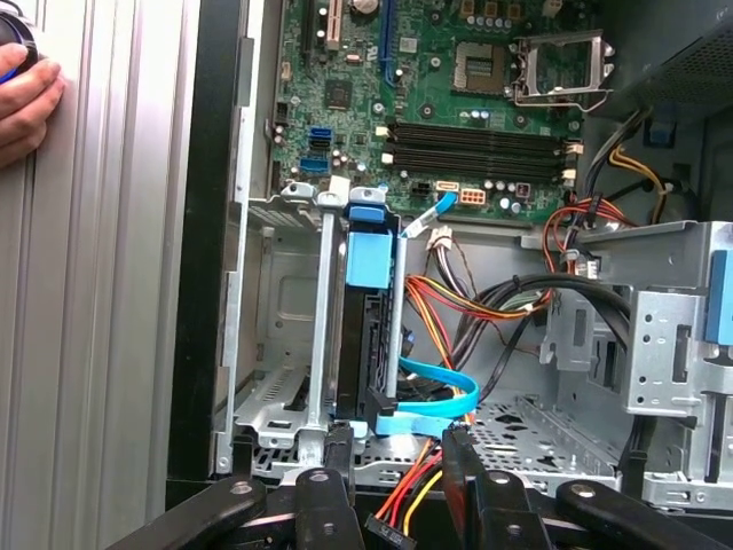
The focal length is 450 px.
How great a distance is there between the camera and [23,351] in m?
0.382

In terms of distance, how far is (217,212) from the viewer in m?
0.207

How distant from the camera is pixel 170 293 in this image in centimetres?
38.4

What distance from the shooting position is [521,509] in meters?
0.095

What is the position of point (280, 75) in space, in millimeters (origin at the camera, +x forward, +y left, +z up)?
(365, 70, 166)

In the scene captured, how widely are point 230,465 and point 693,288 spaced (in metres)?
0.249

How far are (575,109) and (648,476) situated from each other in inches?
11.03

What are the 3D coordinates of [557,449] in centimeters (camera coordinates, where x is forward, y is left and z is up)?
(28.1, -11.9, -10.6)

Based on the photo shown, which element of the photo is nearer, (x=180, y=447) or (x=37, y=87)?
(x=180, y=447)

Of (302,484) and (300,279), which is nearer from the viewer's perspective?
(302,484)

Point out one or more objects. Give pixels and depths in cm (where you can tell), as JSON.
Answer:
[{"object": "disk", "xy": [373, 345], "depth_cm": 23.2}, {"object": "blue data cable", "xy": [443, 406]}]

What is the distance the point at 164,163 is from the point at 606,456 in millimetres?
394

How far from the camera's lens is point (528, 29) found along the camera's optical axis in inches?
14.42

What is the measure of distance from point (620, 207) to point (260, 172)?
300 millimetres

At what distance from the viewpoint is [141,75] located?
1.250 feet

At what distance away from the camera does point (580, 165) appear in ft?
1.224

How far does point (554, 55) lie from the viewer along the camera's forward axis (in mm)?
366

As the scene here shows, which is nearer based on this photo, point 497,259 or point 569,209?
point 569,209
